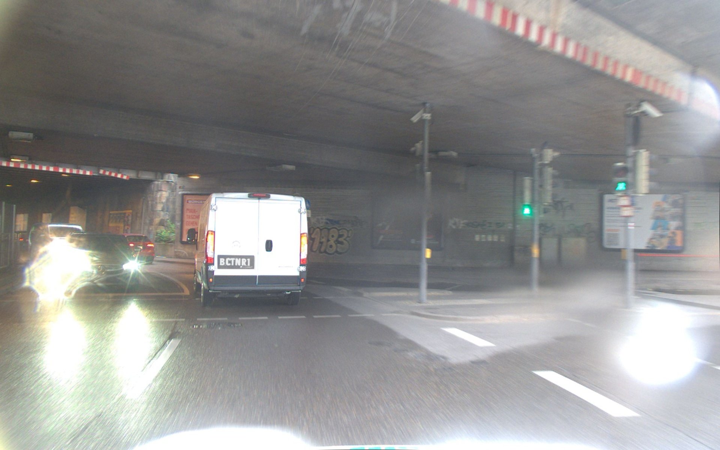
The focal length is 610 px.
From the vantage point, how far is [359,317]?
1066 cm

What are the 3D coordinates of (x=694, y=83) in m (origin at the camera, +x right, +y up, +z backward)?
(6.96, 2.78, -12.81)

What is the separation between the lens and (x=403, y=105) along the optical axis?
1411 centimetres

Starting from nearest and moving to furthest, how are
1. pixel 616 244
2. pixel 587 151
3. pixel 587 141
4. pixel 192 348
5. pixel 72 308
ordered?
pixel 192 348 < pixel 72 308 < pixel 587 141 < pixel 587 151 < pixel 616 244

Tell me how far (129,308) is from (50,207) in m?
45.7

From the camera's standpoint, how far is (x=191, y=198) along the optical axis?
34827mm

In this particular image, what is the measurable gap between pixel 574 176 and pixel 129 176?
25.6 m

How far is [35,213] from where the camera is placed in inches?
2144

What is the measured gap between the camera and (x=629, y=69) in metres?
10.9

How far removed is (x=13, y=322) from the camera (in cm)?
987

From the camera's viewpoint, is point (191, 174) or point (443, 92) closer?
point (443, 92)

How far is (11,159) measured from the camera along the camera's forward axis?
26263 millimetres

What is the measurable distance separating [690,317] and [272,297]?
783cm

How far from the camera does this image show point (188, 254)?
114 ft

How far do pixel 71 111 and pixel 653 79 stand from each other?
16.2 metres

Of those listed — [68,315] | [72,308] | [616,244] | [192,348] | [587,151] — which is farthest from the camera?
[616,244]

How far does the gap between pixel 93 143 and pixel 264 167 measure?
8000 mm

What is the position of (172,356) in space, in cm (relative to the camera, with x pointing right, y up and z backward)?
(-232, -155, -727)

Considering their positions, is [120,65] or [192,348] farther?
[120,65]

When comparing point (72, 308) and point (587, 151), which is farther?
point (587, 151)

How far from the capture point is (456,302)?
43.6ft

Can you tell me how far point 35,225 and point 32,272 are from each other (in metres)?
38.4

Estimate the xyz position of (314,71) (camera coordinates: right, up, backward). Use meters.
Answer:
(-0.97, 2.67, -11.32)
